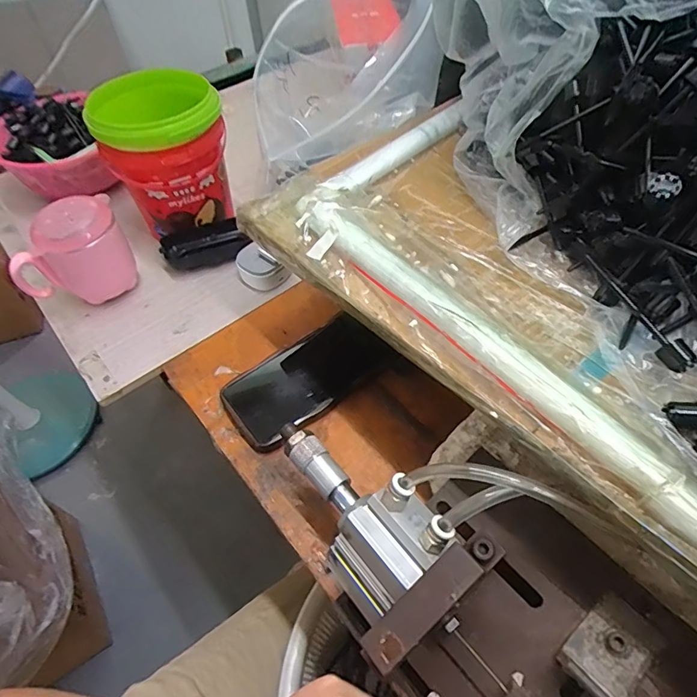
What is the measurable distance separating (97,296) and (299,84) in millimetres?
350

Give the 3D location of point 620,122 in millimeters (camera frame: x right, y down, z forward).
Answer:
(173, -143, 298)

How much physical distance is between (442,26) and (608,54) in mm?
140

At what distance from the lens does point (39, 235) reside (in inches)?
18.28

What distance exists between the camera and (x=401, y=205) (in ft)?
1.235

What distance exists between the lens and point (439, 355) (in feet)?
0.931

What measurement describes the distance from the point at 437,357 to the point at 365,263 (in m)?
0.088

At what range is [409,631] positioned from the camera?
0.233 meters

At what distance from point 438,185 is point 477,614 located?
0.316 m

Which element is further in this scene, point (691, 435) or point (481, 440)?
point (481, 440)

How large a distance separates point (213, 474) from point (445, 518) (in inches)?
37.18

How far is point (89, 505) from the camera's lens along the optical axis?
44.79 inches

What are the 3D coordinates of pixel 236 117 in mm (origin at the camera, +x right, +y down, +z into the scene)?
(-189, -390, 794)

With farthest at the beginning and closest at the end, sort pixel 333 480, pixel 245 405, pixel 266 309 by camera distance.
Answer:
pixel 266 309
pixel 245 405
pixel 333 480

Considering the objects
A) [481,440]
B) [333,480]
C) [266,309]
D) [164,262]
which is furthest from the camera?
[164,262]

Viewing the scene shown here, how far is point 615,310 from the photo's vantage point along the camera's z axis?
28.5cm

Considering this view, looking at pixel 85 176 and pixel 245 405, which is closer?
pixel 245 405

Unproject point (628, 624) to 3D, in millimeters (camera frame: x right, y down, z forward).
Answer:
(156, 153, 261)

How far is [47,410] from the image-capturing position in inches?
50.59

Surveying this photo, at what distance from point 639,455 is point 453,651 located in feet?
0.533

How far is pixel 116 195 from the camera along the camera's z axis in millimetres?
645

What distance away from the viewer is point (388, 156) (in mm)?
405

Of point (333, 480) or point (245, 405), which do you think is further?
point (245, 405)
